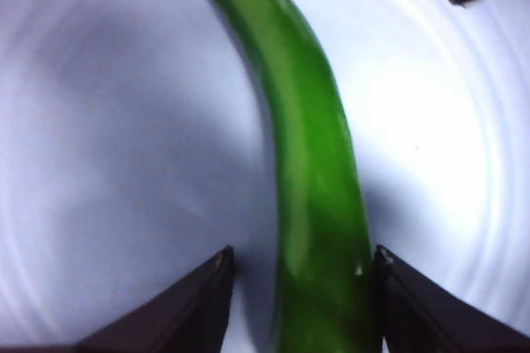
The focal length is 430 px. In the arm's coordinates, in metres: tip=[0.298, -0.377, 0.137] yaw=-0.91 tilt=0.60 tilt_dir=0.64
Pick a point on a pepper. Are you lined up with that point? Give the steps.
Pepper: pixel (316, 212)
Going straight down, the gripper lands at: (303, 261)
Gap right in the picture ≈ 0.003 m
Gap up in the picture ≈ 0.013 m
Picture right, in the arm's axes = (cos(yaw), sin(yaw)) = (cos(-0.91), sin(-0.91)) = (0.614, -0.790)
Picture up, in the arm's axes = (-sin(yaw), cos(yaw)) = (0.790, 0.614)
Move = gap right * picture right + gap up * picture up = 0.003 * (0.614, -0.790) + 0.013 * (0.790, 0.614) = (0.012, 0.006) m
Goal = tip + move = (0.298, -0.377) + (0.012, 0.006) = (0.310, -0.371) m
Length of the move = sqrt(0.012^2 + 0.006^2) = 0.013 m
Lined up (within 0.02 m)? 0.013 < 0.02, so yes
